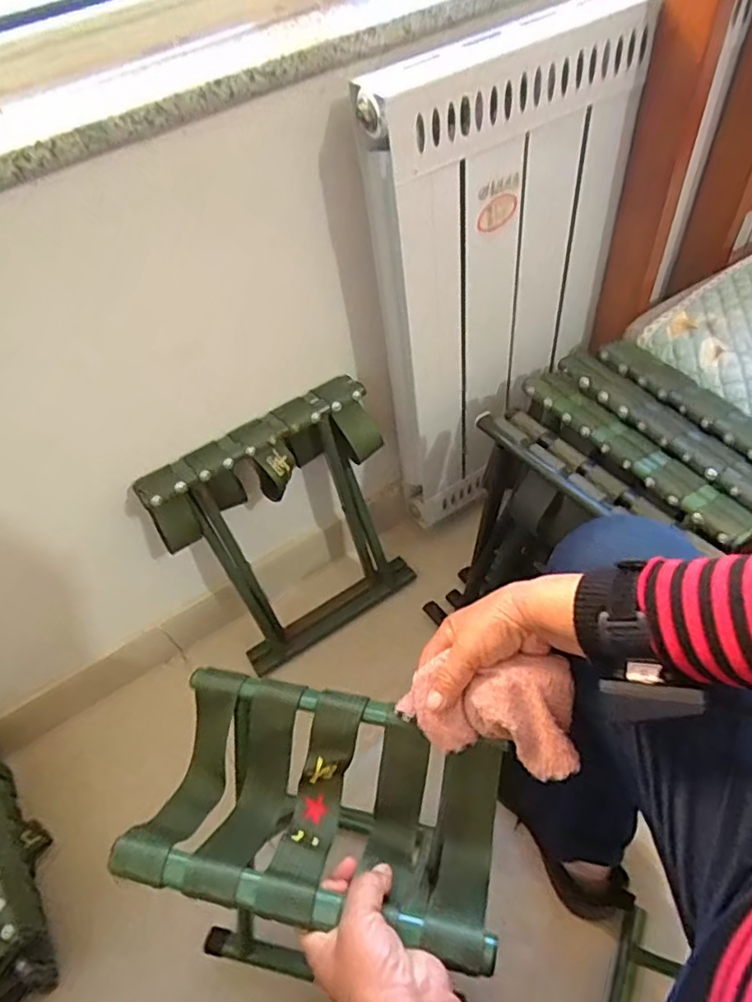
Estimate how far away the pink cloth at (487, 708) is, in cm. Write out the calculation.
Edge pixels: (396, 709), (572, 709)
Physical span: about 14.7 cm
Span in the image = 572 - 396 = 176 px
Focal length: about 610 px
Depth = focal length * physical span / span in the image = 610 * 14.7 / 176 = 50.9 cm
